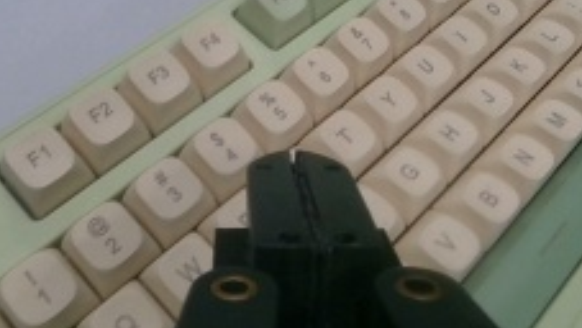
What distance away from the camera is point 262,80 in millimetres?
165

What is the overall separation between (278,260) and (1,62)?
16.2cm

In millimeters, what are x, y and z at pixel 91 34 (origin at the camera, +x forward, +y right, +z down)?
(203, -76, -49)

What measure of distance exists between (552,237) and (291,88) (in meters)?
0.079

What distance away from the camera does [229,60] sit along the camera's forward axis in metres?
0.158

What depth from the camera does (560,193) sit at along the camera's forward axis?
0.518ft

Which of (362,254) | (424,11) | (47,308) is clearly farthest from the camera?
(424,11)

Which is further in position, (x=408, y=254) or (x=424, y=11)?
(x=424, y=11)

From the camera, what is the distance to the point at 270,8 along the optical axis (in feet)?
0.550

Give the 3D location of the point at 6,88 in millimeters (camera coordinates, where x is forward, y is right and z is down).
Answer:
(185, -100, -27)

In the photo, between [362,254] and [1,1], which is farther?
[1,1]

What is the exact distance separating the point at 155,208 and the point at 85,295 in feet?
0.084

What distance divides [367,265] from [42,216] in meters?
0.092

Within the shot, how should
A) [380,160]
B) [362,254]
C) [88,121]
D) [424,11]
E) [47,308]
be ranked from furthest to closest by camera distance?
[424,11] → [380,160] → [88,121] → [47,308] → [362,254]

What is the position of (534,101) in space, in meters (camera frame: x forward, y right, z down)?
(0.181, 0.075, -0.019)

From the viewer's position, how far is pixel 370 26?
0.174 metres

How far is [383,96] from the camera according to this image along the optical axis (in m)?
0.164

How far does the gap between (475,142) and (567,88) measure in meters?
0.040

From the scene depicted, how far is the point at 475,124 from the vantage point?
16.8 centimetres

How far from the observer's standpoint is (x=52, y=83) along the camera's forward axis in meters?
0.189

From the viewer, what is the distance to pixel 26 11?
8.06 inches

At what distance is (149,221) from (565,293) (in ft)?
0.350

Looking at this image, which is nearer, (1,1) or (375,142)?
(375,142)
